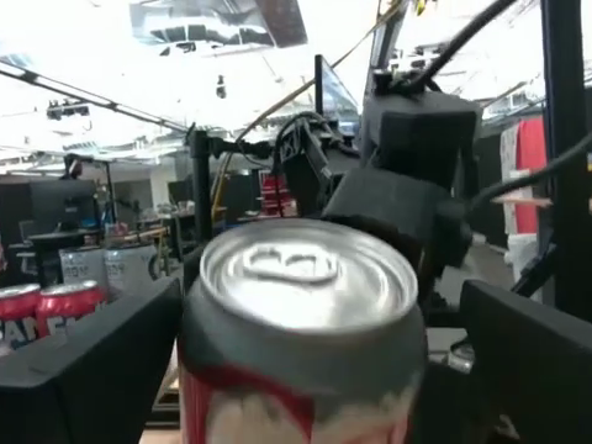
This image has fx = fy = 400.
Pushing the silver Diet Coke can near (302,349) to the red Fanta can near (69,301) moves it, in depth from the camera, farther
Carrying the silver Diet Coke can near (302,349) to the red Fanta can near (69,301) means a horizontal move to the left in the frame.
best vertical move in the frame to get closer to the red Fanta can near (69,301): down
